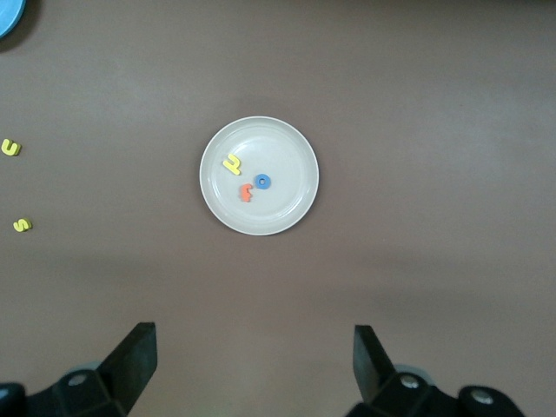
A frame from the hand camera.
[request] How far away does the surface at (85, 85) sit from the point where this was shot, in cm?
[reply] The surface at (85, 85) sits about 56.1 centimeters away.
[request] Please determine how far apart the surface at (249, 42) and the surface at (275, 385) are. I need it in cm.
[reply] Close to 62.3 centimeters.
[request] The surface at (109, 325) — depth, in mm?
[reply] It's about 624 millimeters away.
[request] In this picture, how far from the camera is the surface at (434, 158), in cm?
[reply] It's about 58.1 centimeters away.
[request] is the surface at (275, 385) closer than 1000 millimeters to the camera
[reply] yes
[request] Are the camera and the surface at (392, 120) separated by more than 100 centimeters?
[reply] no
